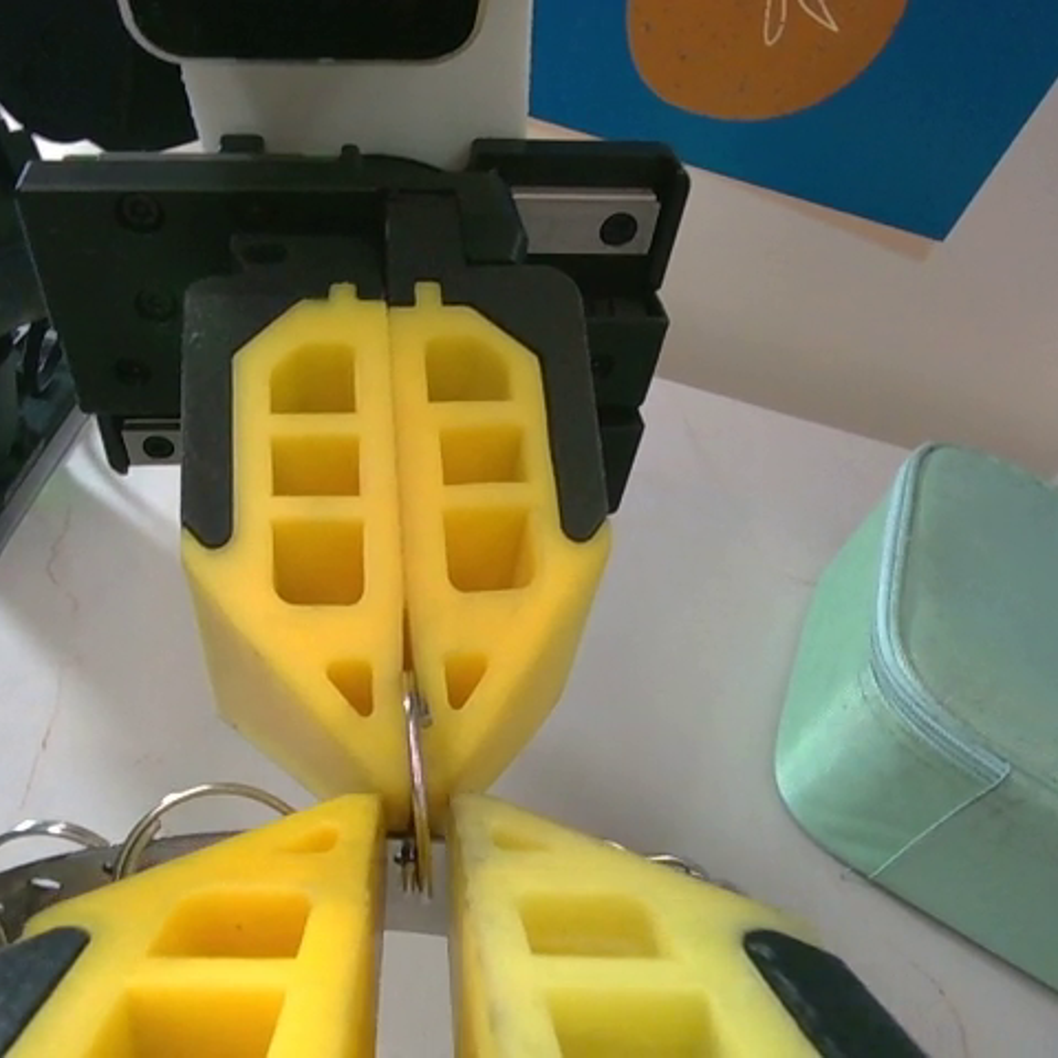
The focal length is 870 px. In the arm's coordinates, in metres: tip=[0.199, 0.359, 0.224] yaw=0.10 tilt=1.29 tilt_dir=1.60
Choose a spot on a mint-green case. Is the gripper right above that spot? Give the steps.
Mint-green case: at (946, 739)
Going straight down, the gripper lands at: (418, 838)
Gap right in the image ≈ 0.230 m
Gap up in the image ≈ 0.130 m
Image right, in the arm's axes = (cos(yaw), sin(yaw)) = (cos(0.10), sin(0.10)) = (0.995, 0.100)
Image up, in the arm's axes = (-sin(yaw), cos(yaw)) = (-0.100, 0.995)
Move = gap right × image right + gap up × image up = 0.230 × (0.995, 0.100) + 0.130 × (-0.100, 0.995) = (0.216, 0.152) m
Target = tip + move = (0.199, 0.359) + (0.216, 0.152) = (0.415, 0.511) m
Distance to move = √(0.216² + 0.152²) = 0.264 m
Lined up (within 0.02 m)? 0.264 ≥ 0.02, so no
